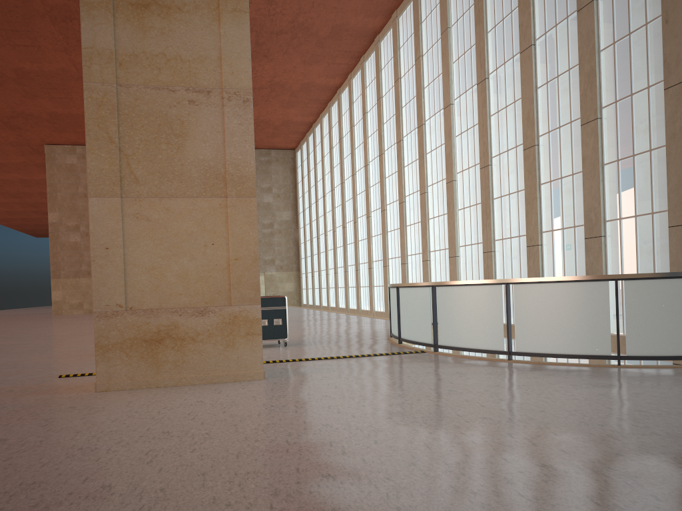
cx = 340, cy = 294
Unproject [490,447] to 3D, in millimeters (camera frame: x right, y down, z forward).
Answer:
(1555, 1596, 6128)

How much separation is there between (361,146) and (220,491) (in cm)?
3836

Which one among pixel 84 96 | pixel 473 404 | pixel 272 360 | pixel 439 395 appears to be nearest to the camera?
pixel 473 404

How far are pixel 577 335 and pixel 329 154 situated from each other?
1637 inches

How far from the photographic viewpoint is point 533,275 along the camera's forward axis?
21100 mm

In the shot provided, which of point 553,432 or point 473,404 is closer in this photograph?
point 553,432

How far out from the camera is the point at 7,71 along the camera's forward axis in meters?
40.2

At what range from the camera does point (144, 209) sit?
10.9 metres

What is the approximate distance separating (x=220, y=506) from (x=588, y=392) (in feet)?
20.5

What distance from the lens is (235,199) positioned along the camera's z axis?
11.3 m

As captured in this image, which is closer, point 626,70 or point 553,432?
point 553,432

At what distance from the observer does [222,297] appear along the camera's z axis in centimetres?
1123

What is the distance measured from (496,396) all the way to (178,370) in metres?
5.80

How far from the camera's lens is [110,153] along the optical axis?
10.7 metres

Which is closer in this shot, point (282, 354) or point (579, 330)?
point (579, 330)

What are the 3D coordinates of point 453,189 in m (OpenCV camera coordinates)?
(5.17, -4.80, 27.16)

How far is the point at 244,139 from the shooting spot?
37.1 ft

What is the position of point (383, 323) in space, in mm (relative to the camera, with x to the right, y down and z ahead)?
(1921, 1346, 26772)

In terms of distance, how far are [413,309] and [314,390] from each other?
251 inches

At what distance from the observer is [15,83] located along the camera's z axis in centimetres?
4250

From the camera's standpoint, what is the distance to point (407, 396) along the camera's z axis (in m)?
9.06

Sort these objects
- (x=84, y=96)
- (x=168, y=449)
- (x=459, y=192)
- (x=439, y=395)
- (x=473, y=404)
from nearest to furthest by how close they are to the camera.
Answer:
(x=168, y=449) → (x=473, y=404) → (x=439, y=395) → (x=84, y=96) → (x=459, y=192)

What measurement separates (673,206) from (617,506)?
12810 mm
